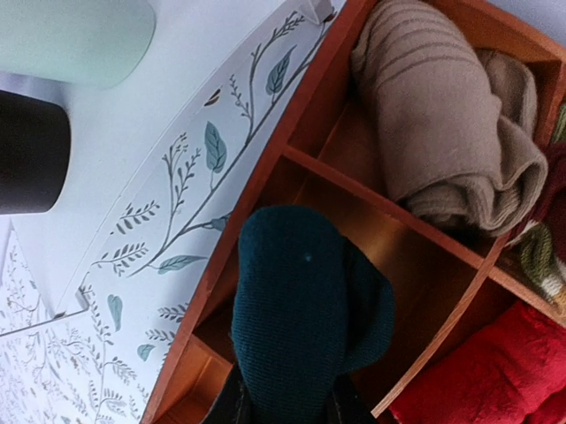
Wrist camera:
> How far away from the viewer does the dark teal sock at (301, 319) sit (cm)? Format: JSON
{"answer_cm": 7.2}
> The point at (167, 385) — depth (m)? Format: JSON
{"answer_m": 0.125}
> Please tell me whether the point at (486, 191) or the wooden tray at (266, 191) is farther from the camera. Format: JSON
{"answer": "wooden tray at (266, 191)"}
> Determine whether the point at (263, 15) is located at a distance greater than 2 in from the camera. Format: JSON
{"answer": true}
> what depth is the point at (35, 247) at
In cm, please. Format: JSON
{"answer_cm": 18.4}
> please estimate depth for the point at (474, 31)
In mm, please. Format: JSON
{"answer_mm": 90}
